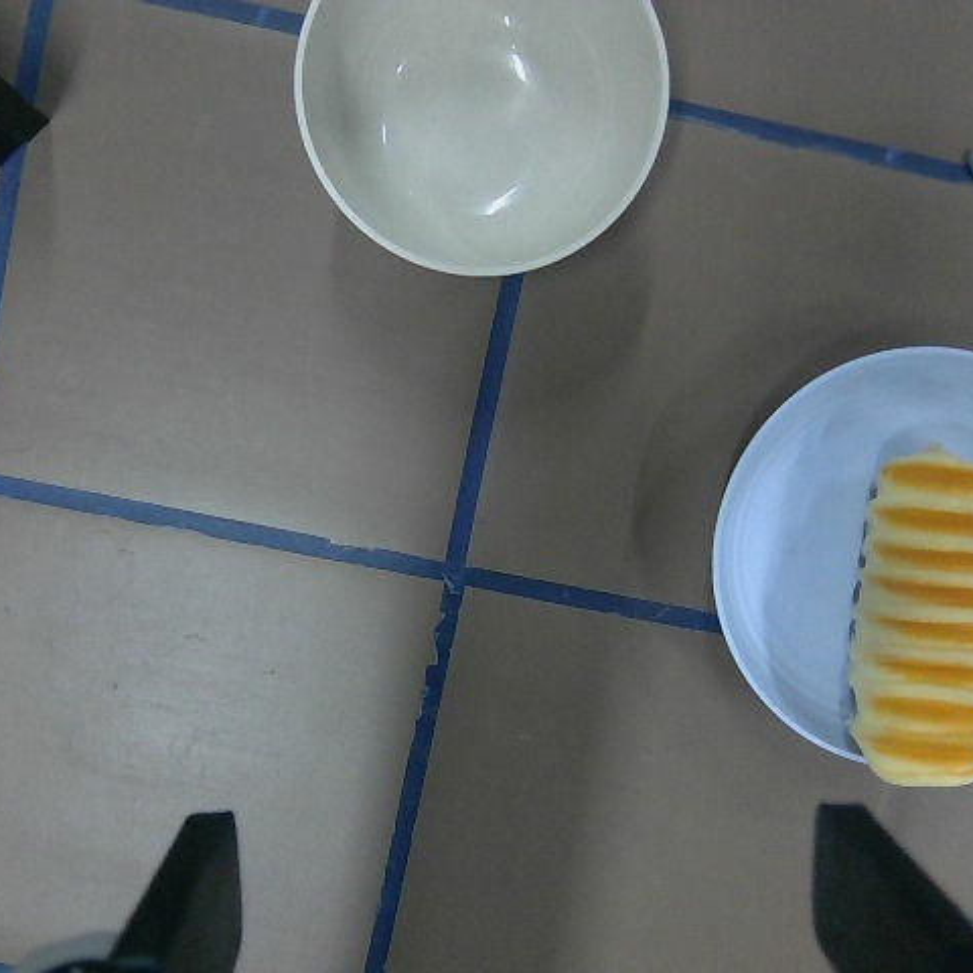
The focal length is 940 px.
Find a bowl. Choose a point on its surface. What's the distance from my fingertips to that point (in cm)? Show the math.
Where the fingertips would meet: at (520, 827), depth ≈ 16.0 cm
Bowl: at (479, 132), depth ≈ 43.5 cm
Ahead = object depth - fingertip depth = 43.5 - 16.0 = 27.5 cm
Right of the fingertips ≈ 0.2 cm
Down from the fingertips ≈ -22.3 cm
Total distance = √(ahead² + right² + down²) = √(27.5² + 0.2² + (-22.3)²) = 35.4 cm
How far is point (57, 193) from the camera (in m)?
0.438
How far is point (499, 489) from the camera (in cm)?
45.7
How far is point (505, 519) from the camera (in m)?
0.458
